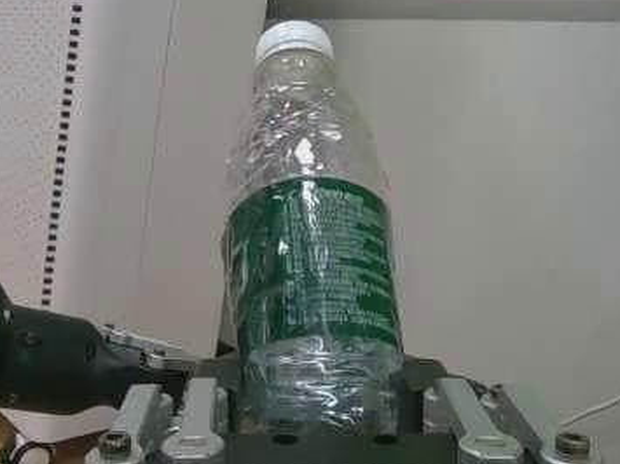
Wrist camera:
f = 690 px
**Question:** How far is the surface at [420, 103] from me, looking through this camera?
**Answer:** Somewhere near 101.8 cm.

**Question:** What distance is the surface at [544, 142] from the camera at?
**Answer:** The surface at [544, 142] sits about 89.2 cm away.

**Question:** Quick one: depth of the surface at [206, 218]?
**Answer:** The surface at [206, 218] sits about 96.8 cm away.

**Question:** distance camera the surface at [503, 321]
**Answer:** 93.6 cm or so.

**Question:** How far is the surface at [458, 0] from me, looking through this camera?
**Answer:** Roughly 97.0 cm from the viewpoint.

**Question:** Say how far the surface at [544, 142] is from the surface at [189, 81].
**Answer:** My estimate is 46.7 cm.

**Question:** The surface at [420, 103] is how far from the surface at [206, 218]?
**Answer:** About 35.7 cm.

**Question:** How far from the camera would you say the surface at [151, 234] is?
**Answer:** The camera is 90.1 cm from the surface at [151, 234].

